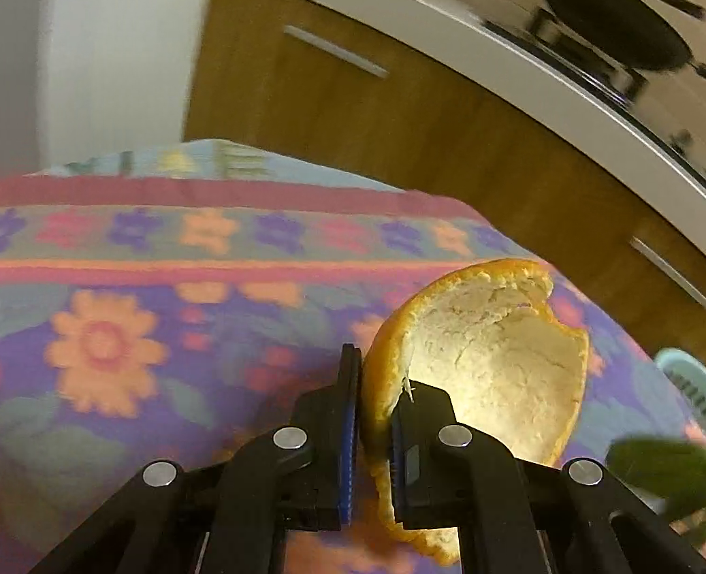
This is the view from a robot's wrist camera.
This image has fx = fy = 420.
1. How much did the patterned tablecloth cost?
Can't tell from the photo.
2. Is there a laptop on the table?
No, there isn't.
3. point (303,173) further than 600 mm from cam
Reply YES or NO.
NO
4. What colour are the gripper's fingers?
The gripper's fingers are black.
5. Quick one: point (270,228) nearer the lens than the flowered table at (34,319)? Reply YES or NO.
NO
6. Which of the two, the orange peel at (483,381) or point (530,7), is further from the camera?
point (530,7)
7. What distance separates point (630,272) from the camera (millimetres)?
420 mm
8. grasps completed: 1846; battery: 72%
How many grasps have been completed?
1846 grasps
